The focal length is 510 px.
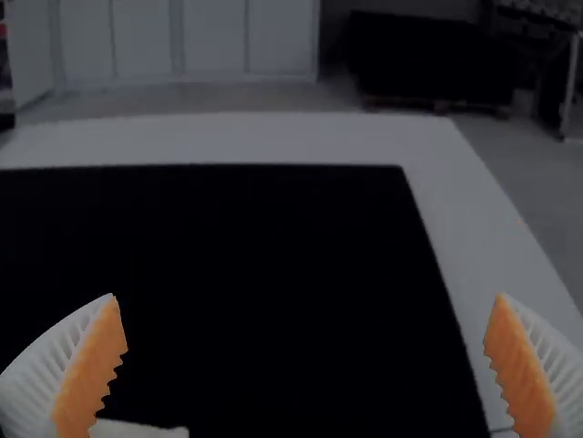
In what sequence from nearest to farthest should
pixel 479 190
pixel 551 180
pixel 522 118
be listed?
1. pixel 479 190
2. pixel 551 180
3. pixel 522 118

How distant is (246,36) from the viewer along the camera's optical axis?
11.123 ft

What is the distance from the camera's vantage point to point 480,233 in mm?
690

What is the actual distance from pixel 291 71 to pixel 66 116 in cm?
166.7

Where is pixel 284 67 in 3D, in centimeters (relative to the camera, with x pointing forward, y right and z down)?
(354.6, -9.9, -117.5)

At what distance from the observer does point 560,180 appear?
244.7 cm

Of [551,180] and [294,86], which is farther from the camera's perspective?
[294,86]

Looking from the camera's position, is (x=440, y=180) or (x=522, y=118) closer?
(x=440, y=180)

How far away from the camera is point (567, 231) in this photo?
6.609 ft

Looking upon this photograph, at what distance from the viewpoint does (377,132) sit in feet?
3.224

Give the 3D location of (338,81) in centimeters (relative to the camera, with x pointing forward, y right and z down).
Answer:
(360.1, 29.8, -108.6)

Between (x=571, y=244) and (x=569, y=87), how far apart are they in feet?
4.656

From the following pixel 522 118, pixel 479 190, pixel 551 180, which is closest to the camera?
pixel 479 190

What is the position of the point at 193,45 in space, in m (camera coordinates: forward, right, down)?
(3.424, -0.770, -1.347)

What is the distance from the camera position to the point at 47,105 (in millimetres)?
3252

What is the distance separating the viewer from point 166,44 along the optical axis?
11.180ft

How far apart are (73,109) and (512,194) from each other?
9.332 ft

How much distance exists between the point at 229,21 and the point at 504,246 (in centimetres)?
316.0

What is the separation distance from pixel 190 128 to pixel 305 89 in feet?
8.447

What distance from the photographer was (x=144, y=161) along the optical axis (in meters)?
0.852

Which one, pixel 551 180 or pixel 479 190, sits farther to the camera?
pixel 551 180

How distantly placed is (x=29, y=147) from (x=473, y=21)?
3861 mm

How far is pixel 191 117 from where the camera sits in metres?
1.037
